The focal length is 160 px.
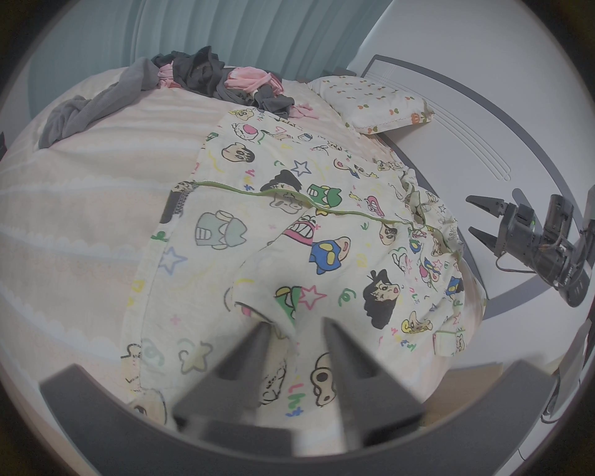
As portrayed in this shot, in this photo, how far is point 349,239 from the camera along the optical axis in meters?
0.180

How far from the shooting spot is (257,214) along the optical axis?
0.503 feet

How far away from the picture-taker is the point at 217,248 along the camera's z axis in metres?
0.124

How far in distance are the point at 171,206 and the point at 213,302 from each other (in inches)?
3.68

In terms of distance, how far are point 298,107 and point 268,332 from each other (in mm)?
532

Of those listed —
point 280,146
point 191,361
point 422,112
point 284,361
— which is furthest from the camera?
point 422,112

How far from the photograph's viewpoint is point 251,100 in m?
0.289

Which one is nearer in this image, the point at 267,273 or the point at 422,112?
the point at 267,273

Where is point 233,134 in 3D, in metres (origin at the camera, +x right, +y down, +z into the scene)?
(-0.095, -0.156, 0.208)

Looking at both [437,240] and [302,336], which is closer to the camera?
[302,336]

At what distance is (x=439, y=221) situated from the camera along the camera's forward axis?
0.354 m

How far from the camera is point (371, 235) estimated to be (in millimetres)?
202

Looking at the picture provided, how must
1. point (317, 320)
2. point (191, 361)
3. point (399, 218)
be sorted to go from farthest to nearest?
point (399, 218), point (317, 320), point (191, 361)

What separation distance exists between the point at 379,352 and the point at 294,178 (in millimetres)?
213

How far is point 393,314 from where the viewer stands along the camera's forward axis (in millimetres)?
153

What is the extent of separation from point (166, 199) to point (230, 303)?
0.116 metres

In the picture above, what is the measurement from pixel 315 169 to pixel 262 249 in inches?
5.73

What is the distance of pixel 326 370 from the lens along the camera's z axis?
9.7cm

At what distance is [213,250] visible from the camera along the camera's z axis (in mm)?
122

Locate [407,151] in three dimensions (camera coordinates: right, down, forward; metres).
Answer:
(0.498, -0.387, 0.577)

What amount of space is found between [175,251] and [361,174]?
0.316 meters

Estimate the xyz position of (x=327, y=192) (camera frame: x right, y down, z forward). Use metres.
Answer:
(0.042, -0.061, 0.209)

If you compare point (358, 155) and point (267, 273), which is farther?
point (358, 155)
